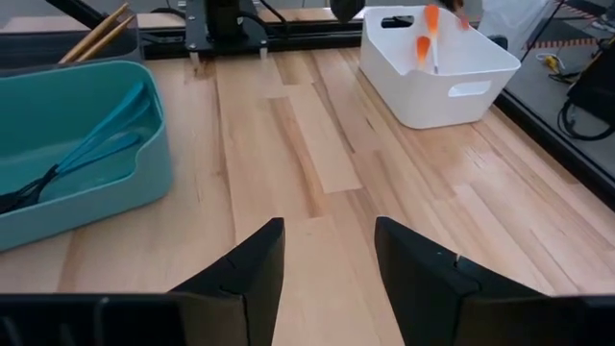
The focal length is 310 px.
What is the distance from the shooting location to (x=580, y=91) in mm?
1884

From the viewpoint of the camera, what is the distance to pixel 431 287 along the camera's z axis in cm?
7.1

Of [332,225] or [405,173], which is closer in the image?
[332,225]

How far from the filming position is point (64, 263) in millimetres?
250

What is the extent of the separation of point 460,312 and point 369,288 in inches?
8.07

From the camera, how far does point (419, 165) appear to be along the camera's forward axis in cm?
35.6

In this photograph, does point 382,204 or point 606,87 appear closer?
point 382,204

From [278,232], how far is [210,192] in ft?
0.775

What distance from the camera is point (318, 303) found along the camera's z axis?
9.56 inches

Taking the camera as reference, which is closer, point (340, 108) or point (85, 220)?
point (85, 220)

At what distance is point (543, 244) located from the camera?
0.963 feet

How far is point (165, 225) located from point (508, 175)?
37.1cm

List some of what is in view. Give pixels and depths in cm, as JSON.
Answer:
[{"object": "white tray", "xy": [437, 91], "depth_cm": 35.5}, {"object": "teal tray", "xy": [96, 208], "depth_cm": 25.8}]

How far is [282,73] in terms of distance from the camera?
0.474m

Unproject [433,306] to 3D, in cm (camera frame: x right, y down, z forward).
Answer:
(2.9, 3.0, 7.0)

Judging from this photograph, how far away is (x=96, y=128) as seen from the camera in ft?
0.982

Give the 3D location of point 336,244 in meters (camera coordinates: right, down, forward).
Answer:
(0.029, 0.062, 0.280)

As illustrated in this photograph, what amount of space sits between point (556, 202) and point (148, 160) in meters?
0.410
